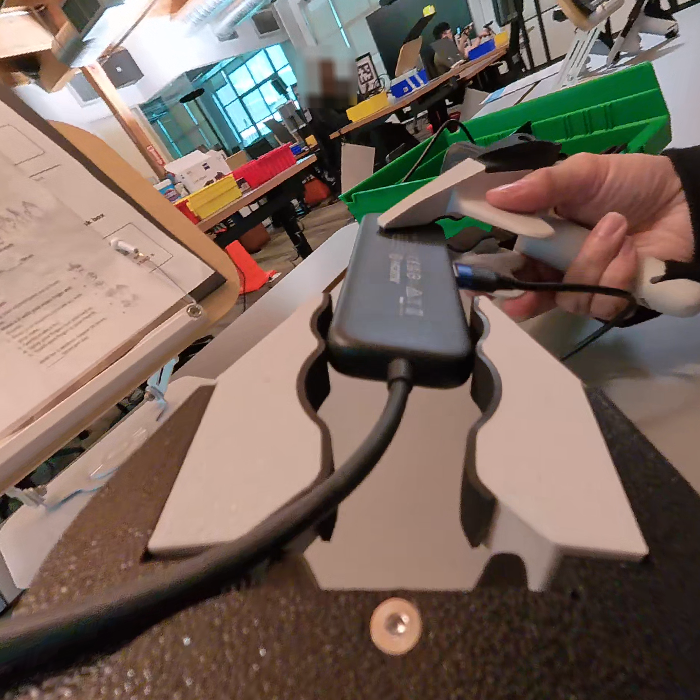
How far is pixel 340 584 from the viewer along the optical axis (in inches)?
8.47

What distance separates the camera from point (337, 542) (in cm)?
23.7

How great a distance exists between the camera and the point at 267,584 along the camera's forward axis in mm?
66

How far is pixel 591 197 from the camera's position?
0.190m

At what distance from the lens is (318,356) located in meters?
0.105

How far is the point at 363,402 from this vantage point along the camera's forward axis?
12.96 inches

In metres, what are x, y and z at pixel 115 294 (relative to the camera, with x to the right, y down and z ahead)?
(-0.186, -0.046, 0.366)

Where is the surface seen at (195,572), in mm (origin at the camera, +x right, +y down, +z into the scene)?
(-21, 31, 62)

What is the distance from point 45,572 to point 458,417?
231 mm

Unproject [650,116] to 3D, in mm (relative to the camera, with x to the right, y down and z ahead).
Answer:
(301, -231, 368)

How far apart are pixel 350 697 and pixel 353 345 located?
0.074m

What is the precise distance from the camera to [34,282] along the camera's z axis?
0.348 meters

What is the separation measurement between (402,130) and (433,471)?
3.974m

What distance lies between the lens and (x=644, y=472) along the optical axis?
68mm

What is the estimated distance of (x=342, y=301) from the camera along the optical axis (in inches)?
4.96
